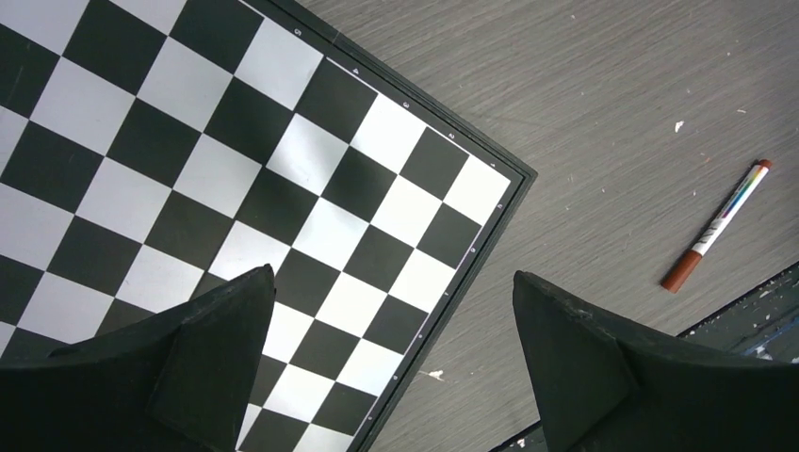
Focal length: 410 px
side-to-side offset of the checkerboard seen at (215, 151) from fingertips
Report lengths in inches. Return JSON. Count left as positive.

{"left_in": 3.9}

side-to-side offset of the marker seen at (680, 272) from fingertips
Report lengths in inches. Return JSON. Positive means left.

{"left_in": -9.8}

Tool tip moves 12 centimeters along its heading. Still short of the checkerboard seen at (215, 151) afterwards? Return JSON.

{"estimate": false}

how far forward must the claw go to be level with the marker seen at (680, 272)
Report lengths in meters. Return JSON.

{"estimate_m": 0.116}

